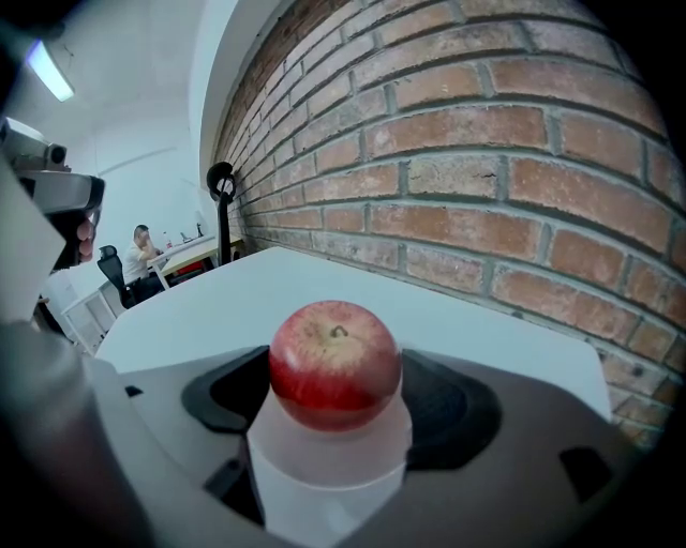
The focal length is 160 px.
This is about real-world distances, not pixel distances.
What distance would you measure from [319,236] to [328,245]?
35 mm

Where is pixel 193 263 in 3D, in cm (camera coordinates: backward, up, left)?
(-96.4, 7.9, 105.0)

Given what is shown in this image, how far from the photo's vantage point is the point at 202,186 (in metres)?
1.579

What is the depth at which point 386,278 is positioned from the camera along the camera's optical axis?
280 millimetres

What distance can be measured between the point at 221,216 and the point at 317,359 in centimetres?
71.8

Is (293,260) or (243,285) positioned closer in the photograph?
(243,285)

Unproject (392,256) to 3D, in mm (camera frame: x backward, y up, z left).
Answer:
(-257, 30, -93)

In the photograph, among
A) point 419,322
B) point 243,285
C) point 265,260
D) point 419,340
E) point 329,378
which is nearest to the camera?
point 329,378

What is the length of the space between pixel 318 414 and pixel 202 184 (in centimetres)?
248.8

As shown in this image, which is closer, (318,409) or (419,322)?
(318,409)

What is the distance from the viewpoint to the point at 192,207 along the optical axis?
1701 mm

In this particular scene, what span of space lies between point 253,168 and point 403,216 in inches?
24.13

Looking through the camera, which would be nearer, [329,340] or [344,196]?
[329,340]

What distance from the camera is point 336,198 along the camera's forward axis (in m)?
0.298

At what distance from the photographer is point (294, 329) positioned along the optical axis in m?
0.077

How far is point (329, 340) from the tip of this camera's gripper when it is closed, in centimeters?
4.3

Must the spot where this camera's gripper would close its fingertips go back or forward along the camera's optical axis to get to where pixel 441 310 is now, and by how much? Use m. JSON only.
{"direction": "forward", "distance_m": 0.083}

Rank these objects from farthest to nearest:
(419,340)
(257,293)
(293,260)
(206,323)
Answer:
(293,260) → (257,293) → (206,323) → (419,340)

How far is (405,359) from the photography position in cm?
7.4

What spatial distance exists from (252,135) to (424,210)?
2.116ft

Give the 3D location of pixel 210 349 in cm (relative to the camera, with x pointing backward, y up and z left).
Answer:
(-17.6, -10.2, 17.1)

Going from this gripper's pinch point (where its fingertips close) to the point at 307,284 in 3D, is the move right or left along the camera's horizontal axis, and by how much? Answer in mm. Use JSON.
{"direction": "left", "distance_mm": 49}

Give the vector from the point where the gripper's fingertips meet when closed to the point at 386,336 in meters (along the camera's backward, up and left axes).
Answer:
(0.027, 0.020, -0.033)

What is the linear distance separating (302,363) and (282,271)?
0.333 metres

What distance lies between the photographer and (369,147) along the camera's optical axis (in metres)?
0.205

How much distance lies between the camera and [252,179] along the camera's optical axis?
1.846 feet

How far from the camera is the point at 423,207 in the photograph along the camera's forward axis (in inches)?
7.49
